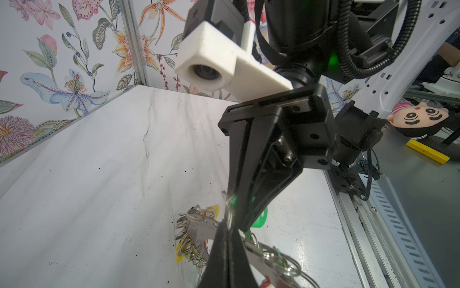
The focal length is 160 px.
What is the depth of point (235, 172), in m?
0.13
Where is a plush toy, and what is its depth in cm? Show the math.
Location: (417, 121)
Edges: (417, 105), (417, 137)
Apparent span = 137 - 105 = 32 px
Real span ≈ 10.3 cm
Distance from the camera = focal length * real span / apparent span = 160 * 10.3 / 32 = 51.5 cm
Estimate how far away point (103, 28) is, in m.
0.55
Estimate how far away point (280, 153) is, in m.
0.14
